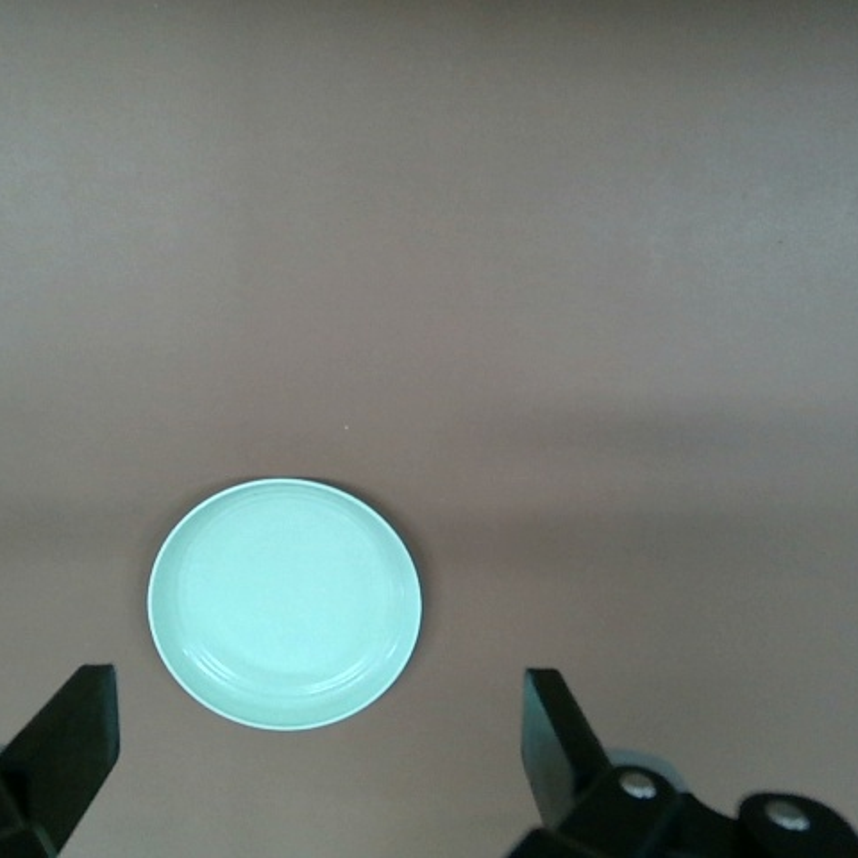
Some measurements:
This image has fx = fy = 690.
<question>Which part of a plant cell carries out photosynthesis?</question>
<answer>The chloroplast</answer>
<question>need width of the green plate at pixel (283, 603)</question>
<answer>7.8 inches.</answer>
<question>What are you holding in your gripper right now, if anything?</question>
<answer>I'm not holding anything; my gripper is open and empty.</answer>
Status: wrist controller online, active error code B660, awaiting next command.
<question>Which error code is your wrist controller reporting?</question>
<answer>My wrist controller is reporting error code B660.</answer>
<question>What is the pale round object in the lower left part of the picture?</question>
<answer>A mint-green plate</answer>
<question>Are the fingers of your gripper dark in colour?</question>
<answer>Yes, my gripper's fingers are black.</answer>
